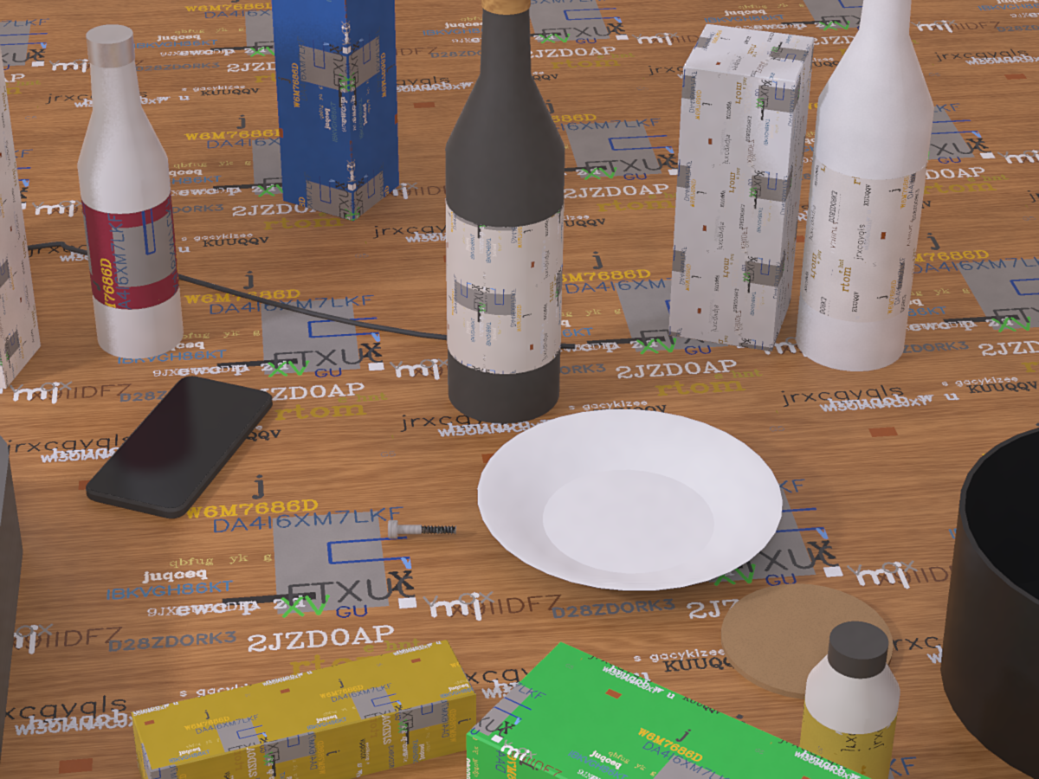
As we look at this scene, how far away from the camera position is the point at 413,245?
1.65 meters

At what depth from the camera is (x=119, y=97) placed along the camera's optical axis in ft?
4.66

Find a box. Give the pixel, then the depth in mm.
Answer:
(315, 722), 1149 mm

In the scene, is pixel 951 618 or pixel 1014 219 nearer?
pixel 951 618

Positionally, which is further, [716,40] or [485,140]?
[716,40]

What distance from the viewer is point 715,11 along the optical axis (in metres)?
2.01

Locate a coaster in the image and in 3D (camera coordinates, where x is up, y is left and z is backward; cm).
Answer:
(789, 633), at (-14.2, -15.7, -126.9)

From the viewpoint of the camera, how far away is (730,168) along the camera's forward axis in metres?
1.46

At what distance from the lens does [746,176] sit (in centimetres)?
146.0

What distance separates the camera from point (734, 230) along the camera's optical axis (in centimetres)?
148.5

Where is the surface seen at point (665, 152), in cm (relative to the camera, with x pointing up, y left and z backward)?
(19.3, -11.9, -177.9)

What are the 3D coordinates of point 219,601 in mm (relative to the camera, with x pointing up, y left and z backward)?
(-126, 178, -1295)

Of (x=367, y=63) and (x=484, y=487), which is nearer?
(x=484, y=487)

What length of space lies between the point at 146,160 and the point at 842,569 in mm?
528

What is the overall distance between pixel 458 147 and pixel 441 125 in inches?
18.14

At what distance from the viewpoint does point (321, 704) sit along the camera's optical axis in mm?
1161

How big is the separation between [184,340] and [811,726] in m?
0.60

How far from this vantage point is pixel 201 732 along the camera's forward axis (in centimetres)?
114.2

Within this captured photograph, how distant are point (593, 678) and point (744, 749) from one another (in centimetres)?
6.4
